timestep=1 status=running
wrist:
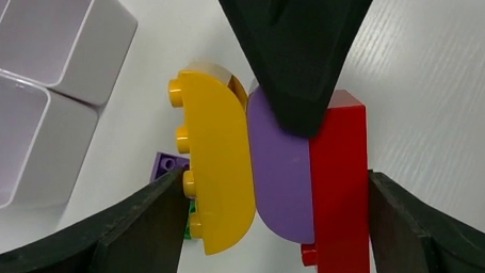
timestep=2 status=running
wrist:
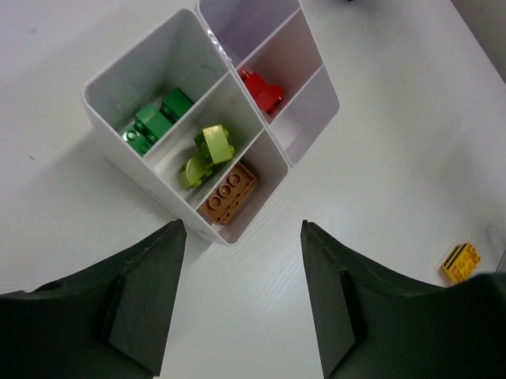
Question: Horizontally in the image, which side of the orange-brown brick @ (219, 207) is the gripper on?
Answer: right

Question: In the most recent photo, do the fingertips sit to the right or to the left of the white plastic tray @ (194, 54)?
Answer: right

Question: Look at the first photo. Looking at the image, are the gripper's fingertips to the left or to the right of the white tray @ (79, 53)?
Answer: right

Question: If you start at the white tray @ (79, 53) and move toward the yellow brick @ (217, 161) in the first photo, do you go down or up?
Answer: down

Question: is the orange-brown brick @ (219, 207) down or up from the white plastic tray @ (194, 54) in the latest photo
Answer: down

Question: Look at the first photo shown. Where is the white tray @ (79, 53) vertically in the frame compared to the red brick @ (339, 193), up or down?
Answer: up

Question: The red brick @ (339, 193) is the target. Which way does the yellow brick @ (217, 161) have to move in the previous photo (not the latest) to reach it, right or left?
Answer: right

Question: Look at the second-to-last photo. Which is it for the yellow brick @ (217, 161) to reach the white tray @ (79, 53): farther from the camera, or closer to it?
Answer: farther

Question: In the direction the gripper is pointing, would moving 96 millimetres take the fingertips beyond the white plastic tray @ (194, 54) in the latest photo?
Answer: no

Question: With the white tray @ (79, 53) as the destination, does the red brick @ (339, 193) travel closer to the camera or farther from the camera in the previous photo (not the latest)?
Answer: farther

